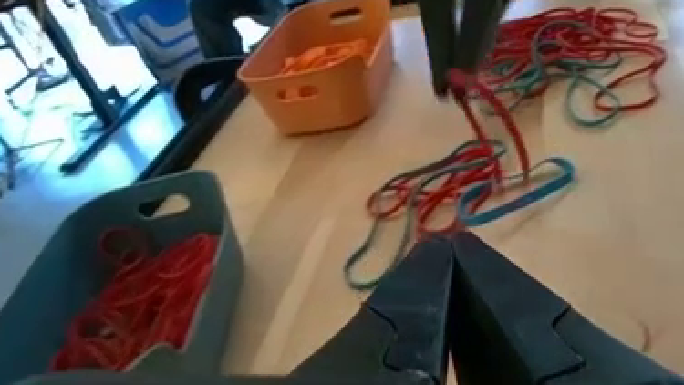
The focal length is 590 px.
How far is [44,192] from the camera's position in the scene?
101.16 inches

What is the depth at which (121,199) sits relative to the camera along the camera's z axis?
0.377 m

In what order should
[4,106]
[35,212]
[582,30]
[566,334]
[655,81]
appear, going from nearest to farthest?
[566,334], [655,81], [582,30], [35,212], [4,106]

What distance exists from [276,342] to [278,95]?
21.2 cm

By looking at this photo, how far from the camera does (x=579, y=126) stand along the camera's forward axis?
369mm

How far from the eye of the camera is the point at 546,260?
11.49 inches

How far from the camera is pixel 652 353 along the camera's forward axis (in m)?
0.234

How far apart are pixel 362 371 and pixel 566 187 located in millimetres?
299

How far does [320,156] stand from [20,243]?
2.180 m

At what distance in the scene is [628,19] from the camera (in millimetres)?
457

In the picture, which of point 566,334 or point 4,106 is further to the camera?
point 4,106

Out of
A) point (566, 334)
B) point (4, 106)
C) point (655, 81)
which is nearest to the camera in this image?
point (566, 334)

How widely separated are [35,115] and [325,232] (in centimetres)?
339.6

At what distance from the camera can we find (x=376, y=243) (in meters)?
0.347

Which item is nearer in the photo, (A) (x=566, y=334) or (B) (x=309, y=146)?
(A) (x=566, y=334)

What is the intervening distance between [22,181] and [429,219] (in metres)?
2.789

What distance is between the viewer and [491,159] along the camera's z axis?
1.214 feet

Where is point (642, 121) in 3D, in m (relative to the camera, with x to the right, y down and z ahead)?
(0.189, -0.044, 0.351)

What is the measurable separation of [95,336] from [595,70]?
368 mm

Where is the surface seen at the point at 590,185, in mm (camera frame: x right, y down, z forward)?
(141, -4, 323)

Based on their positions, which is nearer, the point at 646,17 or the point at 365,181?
the point at 365,181

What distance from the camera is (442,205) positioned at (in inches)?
13.93

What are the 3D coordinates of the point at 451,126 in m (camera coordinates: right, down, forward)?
(0.080, -0.048, 0.420)
